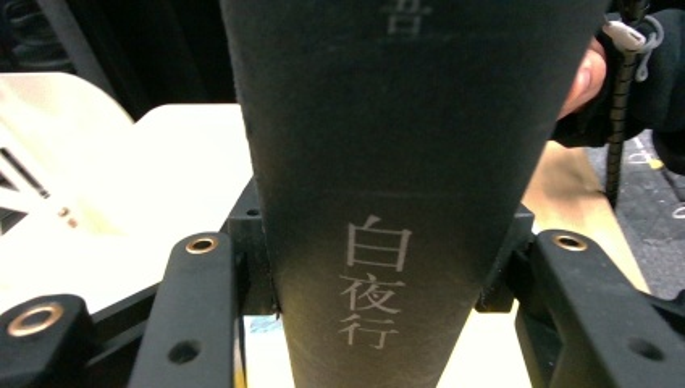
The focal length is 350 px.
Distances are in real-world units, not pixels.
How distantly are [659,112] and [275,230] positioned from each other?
323 millimetres

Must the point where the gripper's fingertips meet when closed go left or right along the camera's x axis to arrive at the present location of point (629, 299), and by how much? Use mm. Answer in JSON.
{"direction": "right", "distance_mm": 42}

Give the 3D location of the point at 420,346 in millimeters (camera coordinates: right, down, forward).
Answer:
(17, 34, 78)

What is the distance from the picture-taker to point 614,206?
1.035 feet

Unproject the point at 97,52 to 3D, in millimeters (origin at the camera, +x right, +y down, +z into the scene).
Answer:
(-837, -485, 1189)

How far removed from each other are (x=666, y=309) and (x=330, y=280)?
0.060 meters

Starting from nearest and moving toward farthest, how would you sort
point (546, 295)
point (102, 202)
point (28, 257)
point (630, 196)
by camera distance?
point (546, 295) < point (102, 202) < point (28, 257) < point (630, 196)

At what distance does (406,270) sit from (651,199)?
4.829 ft

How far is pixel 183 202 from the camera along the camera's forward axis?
38.4cm

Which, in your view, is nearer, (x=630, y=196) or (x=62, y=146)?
(x=62, y=146)

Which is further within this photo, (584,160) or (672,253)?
(672,253)

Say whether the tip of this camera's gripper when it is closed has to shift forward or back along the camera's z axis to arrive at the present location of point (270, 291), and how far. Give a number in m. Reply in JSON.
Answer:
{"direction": "back", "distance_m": 0.019}

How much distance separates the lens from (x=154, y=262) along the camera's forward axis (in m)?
0.320

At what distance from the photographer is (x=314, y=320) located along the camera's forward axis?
2.98 inches

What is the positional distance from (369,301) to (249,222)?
0.033m

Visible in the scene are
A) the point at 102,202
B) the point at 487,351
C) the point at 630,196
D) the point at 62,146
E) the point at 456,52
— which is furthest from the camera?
the point at 630,196

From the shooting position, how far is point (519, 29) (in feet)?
0.120

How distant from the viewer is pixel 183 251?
0.072m

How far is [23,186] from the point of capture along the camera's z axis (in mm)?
290

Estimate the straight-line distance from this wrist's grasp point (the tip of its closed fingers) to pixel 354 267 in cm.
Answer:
5.0

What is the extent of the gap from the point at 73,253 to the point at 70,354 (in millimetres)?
367

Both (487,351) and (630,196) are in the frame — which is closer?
(487,351)

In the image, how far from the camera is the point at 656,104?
10.09 inches

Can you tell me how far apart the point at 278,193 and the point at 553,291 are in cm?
5.1

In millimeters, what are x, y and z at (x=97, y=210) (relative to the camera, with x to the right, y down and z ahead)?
(-227, 15, 323)

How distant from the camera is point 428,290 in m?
0.065

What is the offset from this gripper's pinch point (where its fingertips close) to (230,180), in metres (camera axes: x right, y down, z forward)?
(-0.134, -0.012, 0.297)
